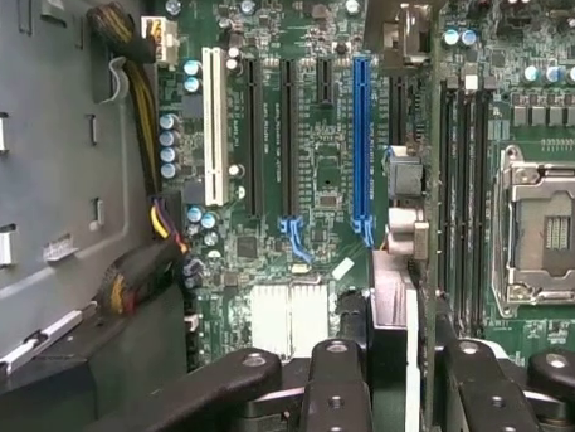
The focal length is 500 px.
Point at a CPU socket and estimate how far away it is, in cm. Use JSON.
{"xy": [556, 209], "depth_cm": 29.0}
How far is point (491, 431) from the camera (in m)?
0.076
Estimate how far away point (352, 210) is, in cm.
28.8
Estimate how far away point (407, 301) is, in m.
0.124
